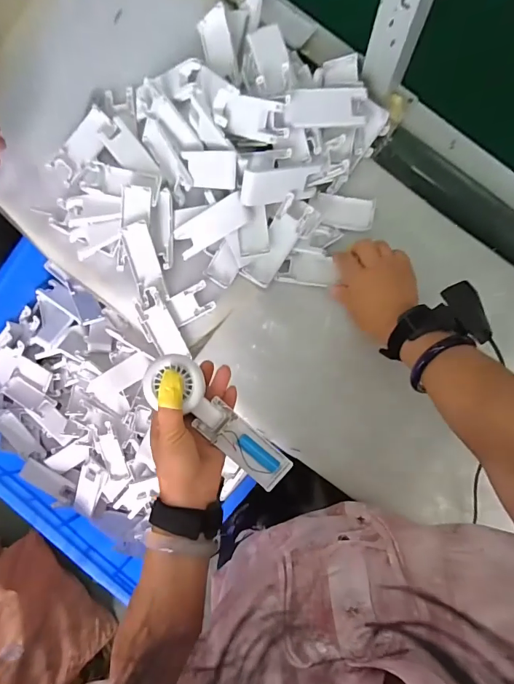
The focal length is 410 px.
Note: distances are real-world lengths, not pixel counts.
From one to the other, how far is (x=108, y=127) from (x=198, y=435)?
1.474ft

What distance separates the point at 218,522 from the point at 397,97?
22.53 inches

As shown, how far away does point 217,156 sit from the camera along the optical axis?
1.810ft

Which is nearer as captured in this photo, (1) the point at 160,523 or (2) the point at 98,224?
(1) the point at 160,523

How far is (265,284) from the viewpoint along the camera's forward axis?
566mm

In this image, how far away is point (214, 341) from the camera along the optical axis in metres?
0.573

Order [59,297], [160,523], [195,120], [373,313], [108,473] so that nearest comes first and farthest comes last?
[160,523], [373,313], [195,120], [108,473], [59,297]

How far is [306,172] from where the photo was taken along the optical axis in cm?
55.4

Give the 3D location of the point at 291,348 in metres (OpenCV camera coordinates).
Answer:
(0.044, 0.019, 0.587)

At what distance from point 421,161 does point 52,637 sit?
1.315m

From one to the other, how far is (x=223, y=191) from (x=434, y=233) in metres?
0.272

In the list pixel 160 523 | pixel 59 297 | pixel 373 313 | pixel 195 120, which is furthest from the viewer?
pixel 59 297

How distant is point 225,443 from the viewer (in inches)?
15.63

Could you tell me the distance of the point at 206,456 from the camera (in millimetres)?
376

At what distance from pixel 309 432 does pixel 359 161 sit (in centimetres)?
35.7

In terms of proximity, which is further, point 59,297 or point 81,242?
point 59,297

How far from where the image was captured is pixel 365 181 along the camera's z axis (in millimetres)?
597

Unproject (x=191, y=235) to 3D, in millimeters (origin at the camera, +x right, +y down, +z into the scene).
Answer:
(-91, -129, 575)

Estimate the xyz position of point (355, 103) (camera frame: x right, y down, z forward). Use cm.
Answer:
(11.0, -26.8, 57.4)

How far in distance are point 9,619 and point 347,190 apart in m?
1.149

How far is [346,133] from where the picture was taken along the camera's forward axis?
576 mm

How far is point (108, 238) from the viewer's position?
0.585 m
